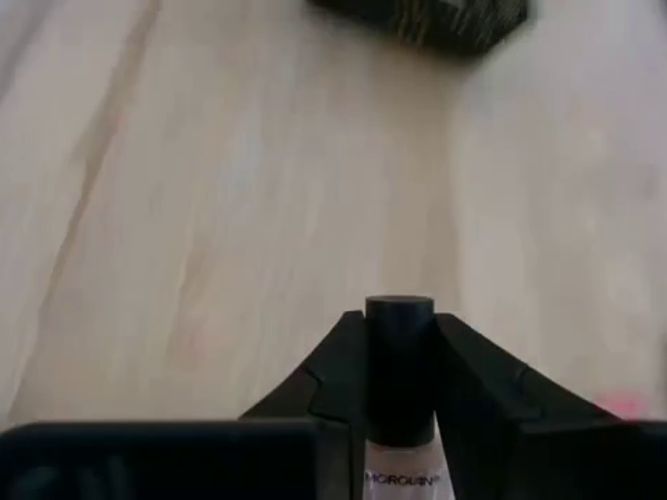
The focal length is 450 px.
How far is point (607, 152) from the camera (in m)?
0.339
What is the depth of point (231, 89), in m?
0.246
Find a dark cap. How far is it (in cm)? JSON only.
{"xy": [399, 314], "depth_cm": 9.4}
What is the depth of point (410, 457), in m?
0.093
